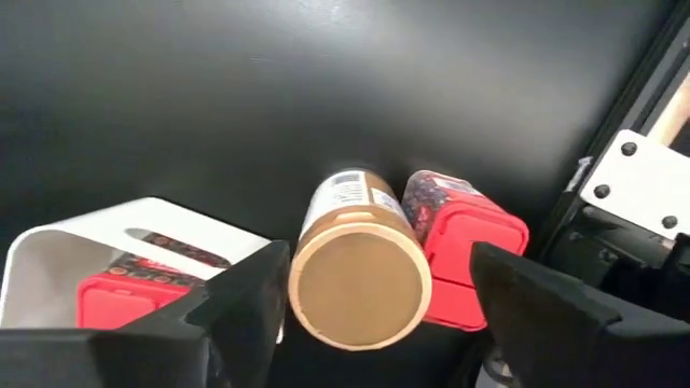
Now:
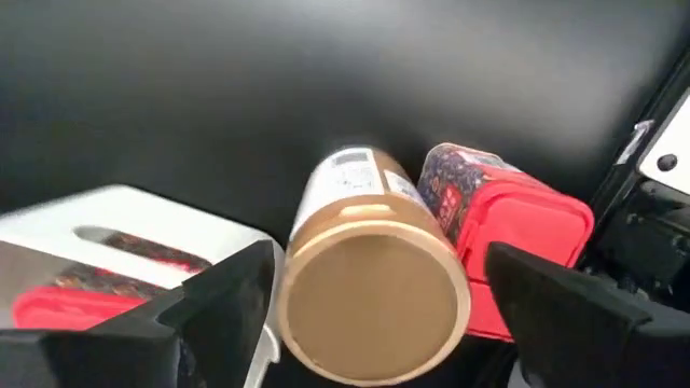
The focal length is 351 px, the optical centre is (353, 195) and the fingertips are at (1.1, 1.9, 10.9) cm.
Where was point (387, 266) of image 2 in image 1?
[371, 257]
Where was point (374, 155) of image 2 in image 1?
[365, 176]
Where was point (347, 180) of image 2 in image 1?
[343, 195]
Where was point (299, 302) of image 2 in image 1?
[307, 283]
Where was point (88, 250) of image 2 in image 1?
[135, 244]
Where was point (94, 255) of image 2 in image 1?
[139, 249]
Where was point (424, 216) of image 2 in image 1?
[401, 222]
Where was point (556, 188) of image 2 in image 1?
[506, 209]
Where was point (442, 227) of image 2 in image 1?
[417, 236]
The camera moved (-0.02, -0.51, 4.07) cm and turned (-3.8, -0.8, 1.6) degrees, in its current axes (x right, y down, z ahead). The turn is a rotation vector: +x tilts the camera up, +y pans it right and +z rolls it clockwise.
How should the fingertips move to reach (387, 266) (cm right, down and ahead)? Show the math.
In image 1: (371, 257)
Lens distortion: small
Corrected for the turn = (371, 257) rotated by (3.8, 0.8, -1.6) degrees = (377, 233)
Disparity in y = 233 - 266 = -33 px
Pixels from centre = 233 - 195 = 38 px
Depth = (focal length * move down - pixels from centre * move ahead) / disparity = (351 * (-0.51) - 38 * 4.07) / (-33) = (-179.01 - 154.66) / (-33) = -333.67 / (-33) = 10.1 cm
Right of the camera = (x - centre x) * depth / focal length = (387 - 353) * 10.1 / 351 = 1.0 cm
Down from the camera = (y - centre y) * depth / focal length = (266 - 195) * 10.1 / 351 = 2.0 cm
Offset = (right, down, depth) - fingertips = (1.0, 2.0, 10.1) - (1.1, 1.9, 10.9) = (-0.1, 0.1, -0.8) cm
Between the fingers? yes
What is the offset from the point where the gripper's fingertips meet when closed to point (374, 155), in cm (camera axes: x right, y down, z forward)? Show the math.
In image 1: (365, 176)
Lens distortion: small
Corrected for the turn = (365, 176) rotated by (3.8, 0.8, -1.6) degrees = (369, 152)
Disparity in x = 369 - 374 = -5 px, too small to triangulate
Estimated depth ~ 17.4 cm
Right of the camera = (x - centre x) * depth / focal length = (374 - 353) * 17.4 / 351 = 1.0 cm
Down from the camera = (y - centre y) * depth / focal length = (155 - 195) * 17.4 / 351 = -2.0 cm
Offset = (right, down, depth) - fingertips = (1.0, -2.0, 17.4) - (1.1, 1.9, 10.9) = (-0.1, -3.9, 6.5) cm
Between the fingers? no
